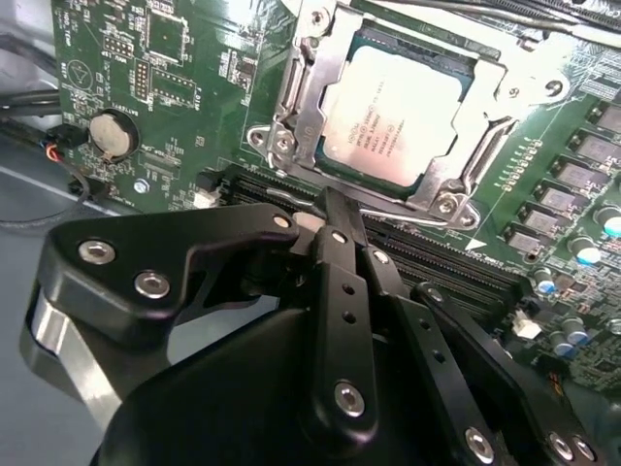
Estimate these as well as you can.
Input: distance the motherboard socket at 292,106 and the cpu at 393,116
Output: 3.9 centimetres
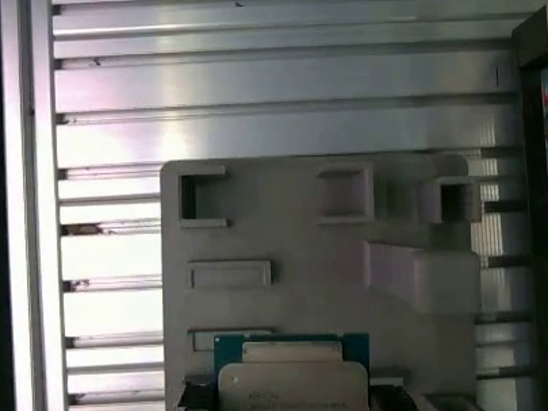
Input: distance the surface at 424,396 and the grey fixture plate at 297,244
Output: 13.8 centimetres
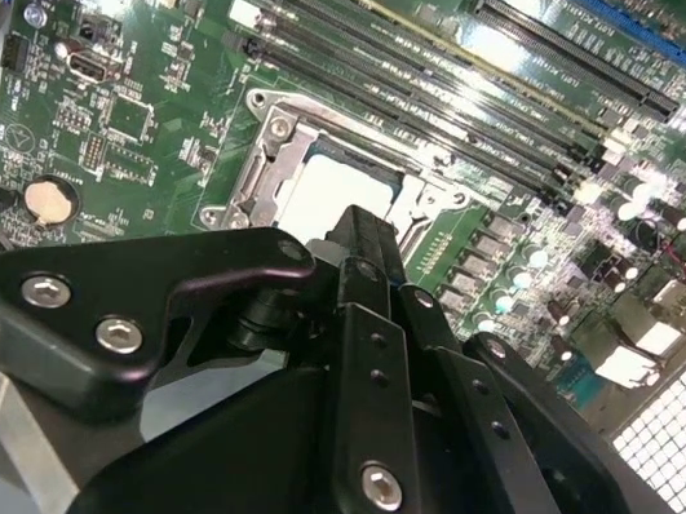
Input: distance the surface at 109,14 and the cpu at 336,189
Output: 11.0 centimetres
